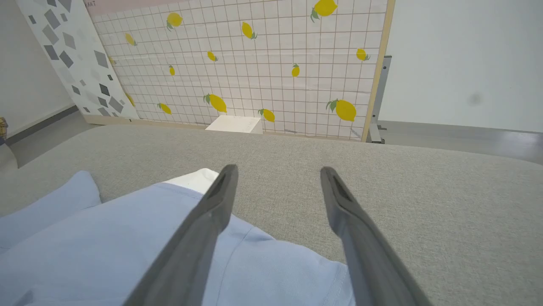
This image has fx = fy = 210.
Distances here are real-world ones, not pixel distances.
Calculate the distance from the point at (453, 266) to the point at (403, 199). Round it. -> 9 centimetres
I'd like to know the distance between the point at (90, 174) and the point at (301, 154). Round it. -> 38 centimetres
Please give distance of the point at (324, 104) from the point at (191, 274). Round it. -> 88 centimetres
distance camera the point at (421, 198)
Round it. -> 27 centimetres
How far is the point at (324, 104) from where the picture was taken? Round it. -> 87 centimetres
Is the camera more than 15 centimetres away from the point at (90, 174)? (yes/no) -> yes
How do the point at (403, 199) and the point at (453, 266) compare, which is closer to the camera? -> the point at (453, 266)
Is the point at (191, 274) more than 5 centimetres from where the picture was taken? (yes/no) -> yes
